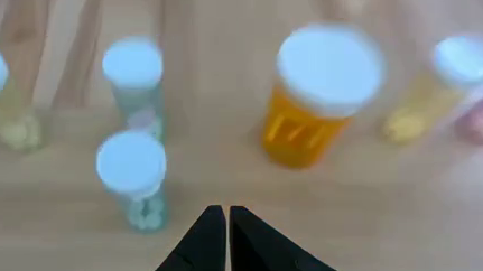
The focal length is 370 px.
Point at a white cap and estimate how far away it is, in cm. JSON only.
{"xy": [331, 65], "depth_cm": 15.6}
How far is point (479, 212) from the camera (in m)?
0.198
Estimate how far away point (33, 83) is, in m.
0.289
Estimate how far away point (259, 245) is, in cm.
7.9
